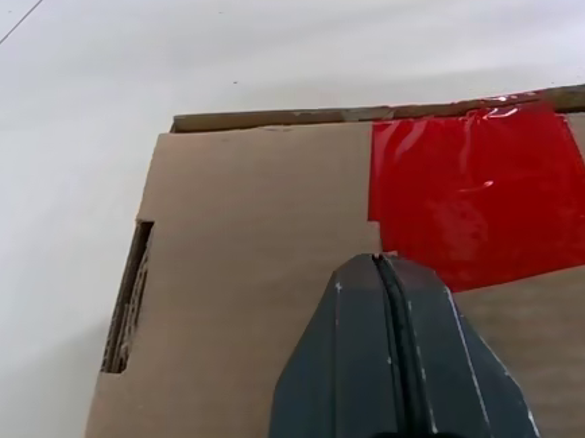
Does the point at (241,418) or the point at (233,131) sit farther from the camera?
the point at (233,131)
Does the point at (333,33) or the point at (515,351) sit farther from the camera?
the point at (333,33)
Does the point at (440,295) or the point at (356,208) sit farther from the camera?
the point at (356,208)
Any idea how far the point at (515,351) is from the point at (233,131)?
roughly 7.9 cm
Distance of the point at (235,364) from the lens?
roughly 9.5 cm
